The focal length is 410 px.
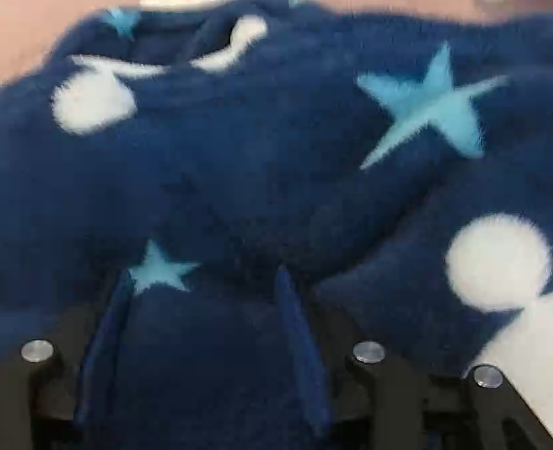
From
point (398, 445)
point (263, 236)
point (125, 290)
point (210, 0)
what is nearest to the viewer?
point (398, 445)

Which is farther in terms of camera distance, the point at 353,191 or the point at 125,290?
the point at 353,191

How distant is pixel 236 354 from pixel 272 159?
6.3 centimetres

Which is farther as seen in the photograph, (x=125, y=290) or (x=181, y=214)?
(x=181, y=214)

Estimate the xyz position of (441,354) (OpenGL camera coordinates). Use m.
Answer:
(0.046, -0.036, -0.103)

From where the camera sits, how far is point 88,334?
0.081m

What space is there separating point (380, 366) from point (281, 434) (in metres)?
0.032

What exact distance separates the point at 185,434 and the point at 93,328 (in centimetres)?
3.5

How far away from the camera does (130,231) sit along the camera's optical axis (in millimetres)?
130

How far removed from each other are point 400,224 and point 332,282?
0.095 feet

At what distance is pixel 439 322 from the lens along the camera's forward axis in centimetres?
10.7

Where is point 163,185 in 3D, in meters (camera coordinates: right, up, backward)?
(-0.038, 0.013, -0.134)

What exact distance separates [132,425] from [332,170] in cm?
9.6

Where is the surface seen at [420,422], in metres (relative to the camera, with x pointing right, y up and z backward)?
(0.027, -0.035, -0.064)

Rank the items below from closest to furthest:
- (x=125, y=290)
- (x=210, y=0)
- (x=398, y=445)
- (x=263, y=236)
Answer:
(x=398, y=445) < (x=125, y=290) < (x=263, y=236) < (x=210, y=0)

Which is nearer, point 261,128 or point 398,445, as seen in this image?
point 398,445

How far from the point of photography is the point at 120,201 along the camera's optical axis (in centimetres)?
13.2

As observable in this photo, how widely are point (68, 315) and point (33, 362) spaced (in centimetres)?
1.9

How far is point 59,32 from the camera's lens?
0.258m

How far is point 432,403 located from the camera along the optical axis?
0.074 m

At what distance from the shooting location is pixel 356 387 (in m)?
0.077

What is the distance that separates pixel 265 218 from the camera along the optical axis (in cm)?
12.8

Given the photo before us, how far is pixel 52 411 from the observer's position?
61mm
